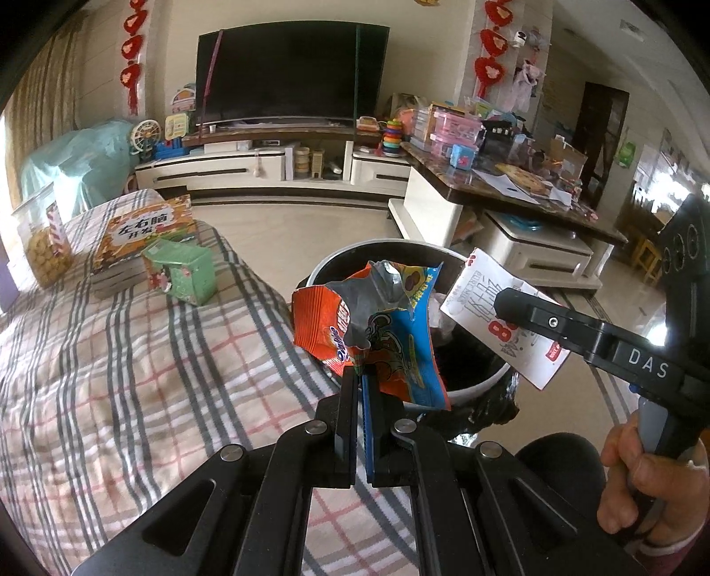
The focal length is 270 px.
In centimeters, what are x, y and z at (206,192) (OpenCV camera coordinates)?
(-99.1, -72.4, 146.1)

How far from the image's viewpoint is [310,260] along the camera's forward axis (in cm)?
117.8

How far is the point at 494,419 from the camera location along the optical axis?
0.177m

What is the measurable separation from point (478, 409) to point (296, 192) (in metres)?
1.647

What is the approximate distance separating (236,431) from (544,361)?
0.646ft

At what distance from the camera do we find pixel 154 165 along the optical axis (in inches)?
49.22

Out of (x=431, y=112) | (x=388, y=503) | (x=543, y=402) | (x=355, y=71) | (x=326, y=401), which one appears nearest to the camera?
(x=326, y=401)

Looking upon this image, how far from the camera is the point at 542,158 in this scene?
3.656 feet

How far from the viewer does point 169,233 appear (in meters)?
0.283

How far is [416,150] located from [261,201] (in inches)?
38.66

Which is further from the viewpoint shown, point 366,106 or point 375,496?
point 366,106

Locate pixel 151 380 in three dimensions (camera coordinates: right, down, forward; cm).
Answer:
(-16.9, 6.2, 16.7)

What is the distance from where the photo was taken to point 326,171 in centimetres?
158.8

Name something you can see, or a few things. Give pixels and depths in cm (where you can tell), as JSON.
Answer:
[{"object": "cluttered coffee table", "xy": [481, 192], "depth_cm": 76.4}, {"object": "plaid-covered table", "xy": [133, 377], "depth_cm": 16.4}, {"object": "round trash bin", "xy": [475, 390], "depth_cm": 17.1}, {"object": "carton", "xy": [488, 310], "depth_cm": 14.6}, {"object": "green box", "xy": [187, 275], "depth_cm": 21.0}, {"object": "cookie jar", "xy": [42, 244]}]

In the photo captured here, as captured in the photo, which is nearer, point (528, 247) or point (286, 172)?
point (528, 247)

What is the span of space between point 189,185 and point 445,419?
6.225 ft

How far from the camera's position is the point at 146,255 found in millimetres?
210

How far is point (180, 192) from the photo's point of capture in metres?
1.425
